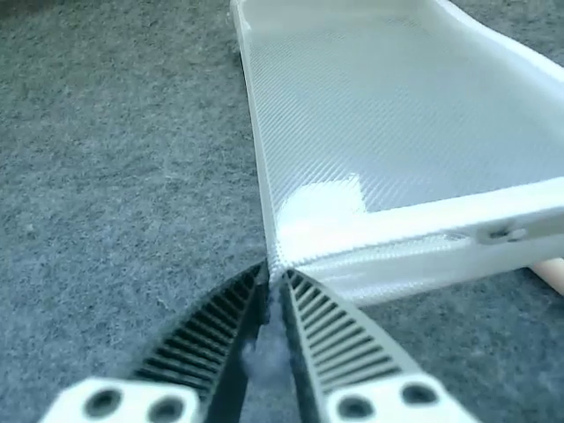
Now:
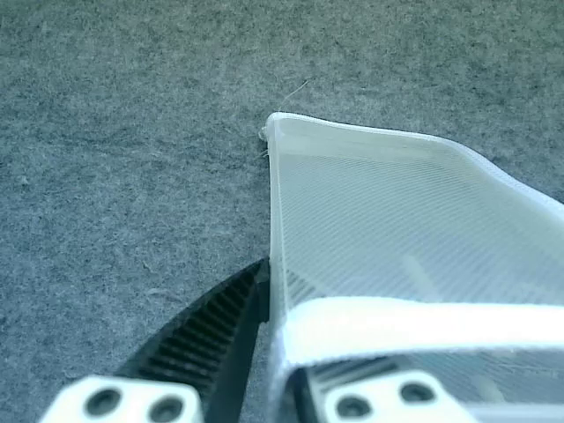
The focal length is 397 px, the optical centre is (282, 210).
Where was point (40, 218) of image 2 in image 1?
[42, 265]
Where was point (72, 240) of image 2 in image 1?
[75, 285]
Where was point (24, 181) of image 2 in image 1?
[30, 229]
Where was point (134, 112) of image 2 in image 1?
[148, 141]
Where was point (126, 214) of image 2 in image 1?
[137, 245]
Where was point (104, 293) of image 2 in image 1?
[108, 345]
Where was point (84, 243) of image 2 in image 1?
[88, 287]
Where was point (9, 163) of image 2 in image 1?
[17, 214]
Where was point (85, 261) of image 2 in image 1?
[89, 308]
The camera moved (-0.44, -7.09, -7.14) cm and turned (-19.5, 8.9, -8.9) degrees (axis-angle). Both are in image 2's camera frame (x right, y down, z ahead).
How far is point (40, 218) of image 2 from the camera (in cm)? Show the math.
In image 1: (42, 265)
Lens distortion: small
Corrected for the turn = (42, 265) rotated by (19.5, -8.9, 8.9) degrees = (-56, 78)
Disparity in y = 78 − 218 = -140 px
Pixels from centre = 78 − 210 = -132 px
Depth = (focal length × move down − pixels from centre × move ahead) ÷ disparity = (397 × (-7.09) − (-132) × (-7.14)) ÷ (-140) = (-2814.73 − 942.48) ÷ (-140) = -3757.21 ÷ (-140) = 26.8 cm
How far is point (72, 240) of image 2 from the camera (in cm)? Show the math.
In image 1: (75, 285)
Lens distortion: small
Corrected for the turn = (75, 285) rotated by (19.5, -8.9, 8.9) degrees = (-13, 107)
Disparity in y = 107 − 240 = -133 px
Pixels from centre = 107 − 210 = -103 px
Depth = (focal length × move down − pixels from centre × move ahead) ÷ disparity = (397 × (-7.09) − (-103) × (-7.14)) ÷ (-133) = (-2814.73 − 735.42) ÷ (-133) = -3550.15 ÷ (-133) = 26.7 cm
